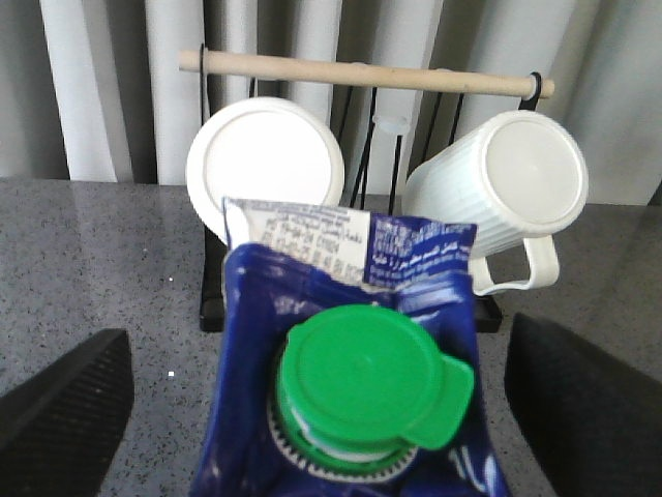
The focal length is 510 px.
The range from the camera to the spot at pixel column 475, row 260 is 35 centimeters.
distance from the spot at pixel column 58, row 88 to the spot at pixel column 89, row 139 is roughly 5 centimeters
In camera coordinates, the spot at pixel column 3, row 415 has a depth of 7 centimeters.
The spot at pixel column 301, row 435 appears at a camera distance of 9 centimeters.
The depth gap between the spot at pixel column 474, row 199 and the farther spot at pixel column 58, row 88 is 16 centimeters.
